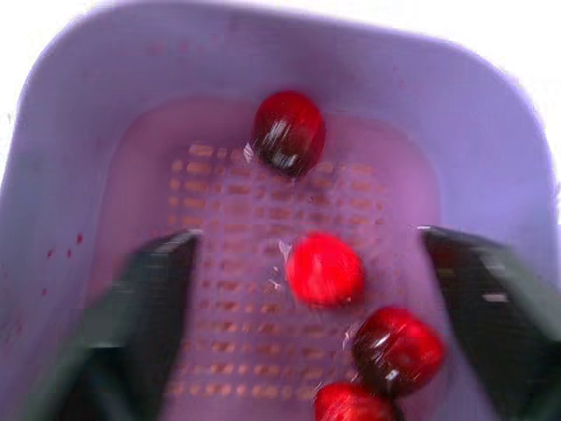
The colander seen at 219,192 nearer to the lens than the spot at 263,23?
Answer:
Nope
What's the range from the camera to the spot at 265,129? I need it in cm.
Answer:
About 12.5 cm from the camera.
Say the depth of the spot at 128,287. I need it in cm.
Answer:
That's 6.7 cm.
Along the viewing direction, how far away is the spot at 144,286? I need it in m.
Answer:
It's about 0.067 m away.
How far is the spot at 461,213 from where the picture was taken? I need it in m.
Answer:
Its depth is about 0.129 m.
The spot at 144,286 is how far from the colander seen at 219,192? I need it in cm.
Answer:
It's about 7.6 cm.
